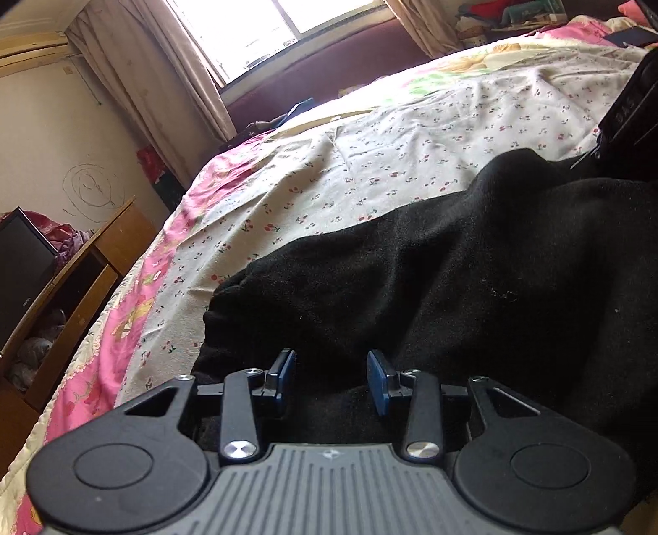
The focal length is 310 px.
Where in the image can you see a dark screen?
[17, 265]

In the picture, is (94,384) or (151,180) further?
(151,180)

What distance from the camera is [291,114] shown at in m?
1.604

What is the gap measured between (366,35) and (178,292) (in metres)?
2.064

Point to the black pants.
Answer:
(433, 269)

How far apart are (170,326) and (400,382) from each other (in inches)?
8.74

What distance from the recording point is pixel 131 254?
1.132 metres

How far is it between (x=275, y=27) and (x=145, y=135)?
1.247 meters

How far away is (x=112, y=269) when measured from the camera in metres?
1.022

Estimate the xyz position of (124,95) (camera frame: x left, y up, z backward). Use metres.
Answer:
(1.526, 1.318, -1.726)

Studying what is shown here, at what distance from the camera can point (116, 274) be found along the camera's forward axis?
1030mm

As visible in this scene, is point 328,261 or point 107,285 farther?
point 107,285

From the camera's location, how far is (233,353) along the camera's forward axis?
0.581 ft

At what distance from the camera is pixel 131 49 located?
156.0 centimetres

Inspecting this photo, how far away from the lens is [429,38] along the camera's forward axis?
61.20 inches

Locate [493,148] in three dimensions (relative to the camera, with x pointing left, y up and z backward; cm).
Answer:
(-17.6, 13.1, -28.9)

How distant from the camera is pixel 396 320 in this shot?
15.7 cm

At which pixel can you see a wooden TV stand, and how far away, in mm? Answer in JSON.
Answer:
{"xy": [80, 277], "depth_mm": 924}

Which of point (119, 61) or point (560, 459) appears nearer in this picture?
point (560, 459)

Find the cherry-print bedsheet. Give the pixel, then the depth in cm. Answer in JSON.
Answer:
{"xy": [394, 159], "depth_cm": 36.8}

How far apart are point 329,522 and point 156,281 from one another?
1.799 feet
